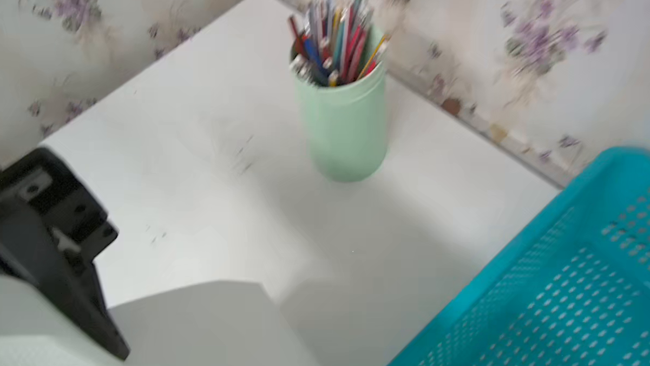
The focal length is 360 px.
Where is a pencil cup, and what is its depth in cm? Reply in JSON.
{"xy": [344, 113], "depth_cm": 38.3}
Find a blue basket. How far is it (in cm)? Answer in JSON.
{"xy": [636, 361], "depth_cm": 36.2}
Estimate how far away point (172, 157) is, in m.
0.55
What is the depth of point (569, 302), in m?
0.39
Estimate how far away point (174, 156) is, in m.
0.55
